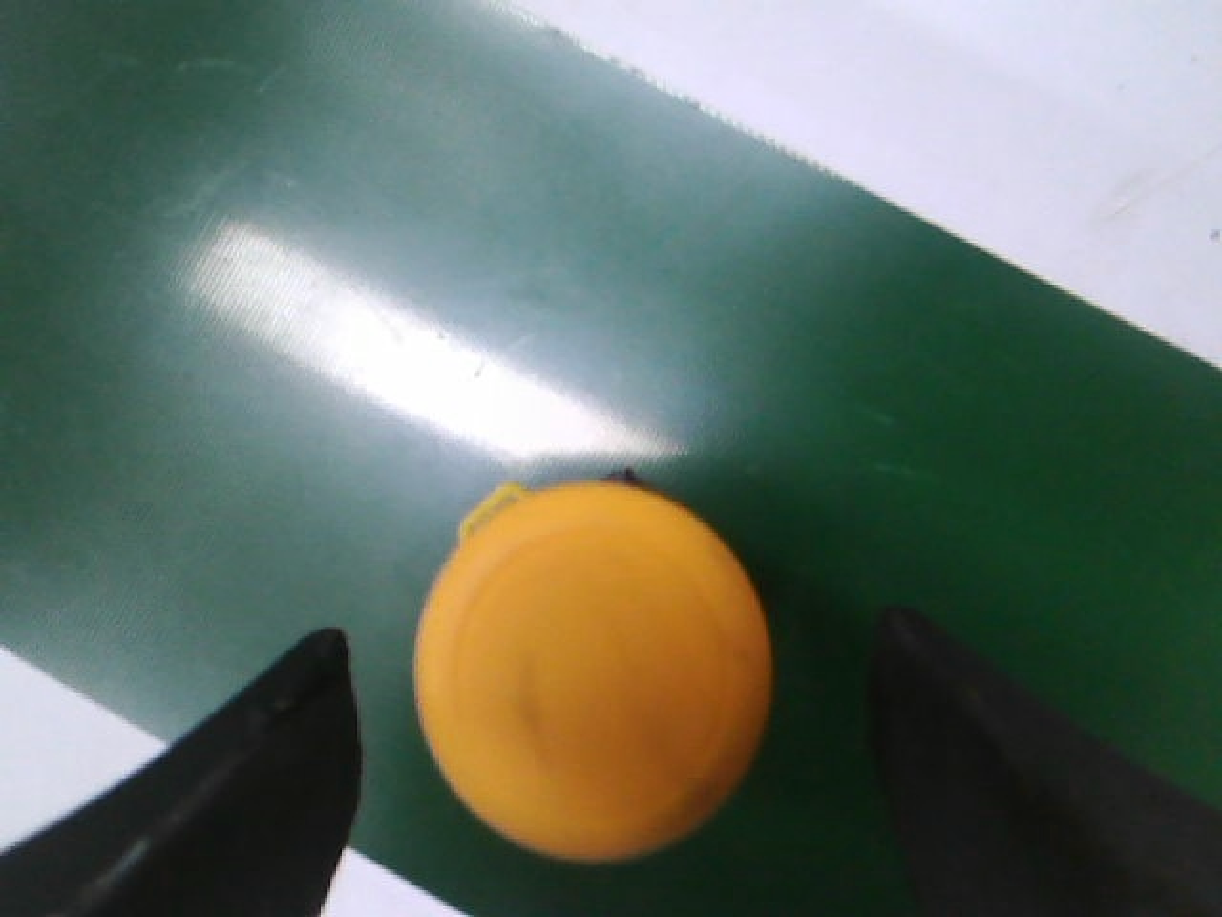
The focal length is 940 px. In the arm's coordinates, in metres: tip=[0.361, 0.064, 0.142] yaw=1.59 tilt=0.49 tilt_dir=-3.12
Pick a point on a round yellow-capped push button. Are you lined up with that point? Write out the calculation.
Round yellow-capped push button: pixel (594, 665)
Where the gripper would land: (629, 694)
Offset right in the picture ~ -0.004 m
Offset up in the picture ~ 0.004 m
Picture right, in the arm's axes = (cos(yaw), sin(yaw)) = (cos(1.59), sin(1.59)) = (-0.019, 1.000)
Picture up, in the arm's axes = (-sin(yaw), cos(yaw)) = (-1.000, -0.019)
Move = offset right * picture right + offset up * picture up = -0.004 * (-0.019, 1.000) + 0.004 * (-1.000, -0.019) = (-0.004, -0.004) m
New position = tip + move = (0.361, 0.064) + (-0.004, -0.004) = (0.357, 0.060) m
Length of the move = sqrt((-0.004)**2 + (-0.004)**2) = 0.006 m
Lined up (within 0.02 m)? 0.006 < 0.02, so yes
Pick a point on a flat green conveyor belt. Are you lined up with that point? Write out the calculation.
Flat green conveyor belt: pixel (898, 419)
Where the gripper would land: (629, 694)
Offset right in the picture ~ 0.051 m
Offset up in the picture ~ 0.041 m
Picture right, in the arm's axes = (cos(yaw), sin(yaw)) = (cos(1.59), sin(1.59)) = (-0.019, 1.000)
Picture up, in the arm's axes = (-sin(yaw), cos(yaw)) = (-1.000, -0.019)
Move = offset right * picture right + offset up * picture up = 0.051 * (-0.019, 1.000) + 0.041 * (-1.000, -0.019) = (-0.042, 0.050) m
New position = tip + move = (0.361, 0.064) + (-0.042, 0.050) = (0.319, 0.114) m
Length of the move = sqrt((-0.042)**2 + 0.050**2) = 0.065 m
Lined up (within 0.02 m)? 0.065 >= 0.02, so no
